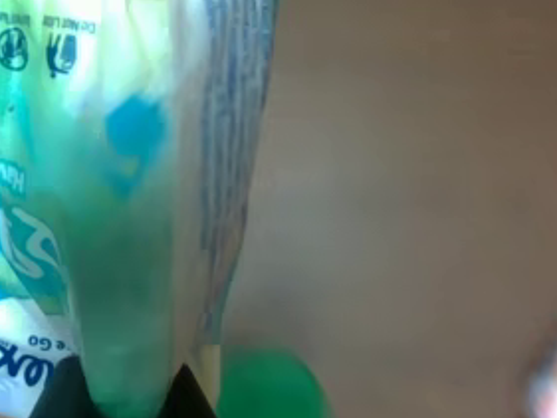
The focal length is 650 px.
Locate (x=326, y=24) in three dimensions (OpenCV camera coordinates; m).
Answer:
(0.032, -0.128, 0.454)

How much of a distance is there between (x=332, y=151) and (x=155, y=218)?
1.223 feet

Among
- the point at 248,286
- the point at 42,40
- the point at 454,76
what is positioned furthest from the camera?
the point at 454,76

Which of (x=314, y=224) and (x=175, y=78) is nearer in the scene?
(x=175, y=78)

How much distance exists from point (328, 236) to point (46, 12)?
37.4 cm

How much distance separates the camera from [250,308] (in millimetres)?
421

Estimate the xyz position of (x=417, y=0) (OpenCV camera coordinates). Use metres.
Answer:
(0.094, -0.144, 0.462)

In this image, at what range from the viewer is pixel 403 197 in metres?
0.440

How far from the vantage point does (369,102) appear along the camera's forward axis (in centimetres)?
44.8

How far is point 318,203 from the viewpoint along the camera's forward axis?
0.434m

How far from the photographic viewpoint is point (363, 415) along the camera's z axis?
1.372ft

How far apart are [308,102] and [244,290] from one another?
13.3cm

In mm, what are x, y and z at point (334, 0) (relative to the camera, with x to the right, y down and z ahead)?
(38, -146, 457)

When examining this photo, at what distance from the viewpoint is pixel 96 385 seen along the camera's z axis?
0.078m

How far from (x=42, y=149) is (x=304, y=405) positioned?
369mm

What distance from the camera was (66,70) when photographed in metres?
0.066

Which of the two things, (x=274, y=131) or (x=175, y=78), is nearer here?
(x=175, y=78)

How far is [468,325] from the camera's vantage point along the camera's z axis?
43.2 centimetres

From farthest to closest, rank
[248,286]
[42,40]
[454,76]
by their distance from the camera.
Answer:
[454,76], [248,286], [42,40]

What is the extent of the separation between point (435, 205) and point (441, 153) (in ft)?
0.113

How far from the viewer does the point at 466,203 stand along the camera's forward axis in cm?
44.3

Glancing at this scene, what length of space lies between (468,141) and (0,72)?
0.410 metres

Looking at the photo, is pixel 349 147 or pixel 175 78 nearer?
pixel 175 78
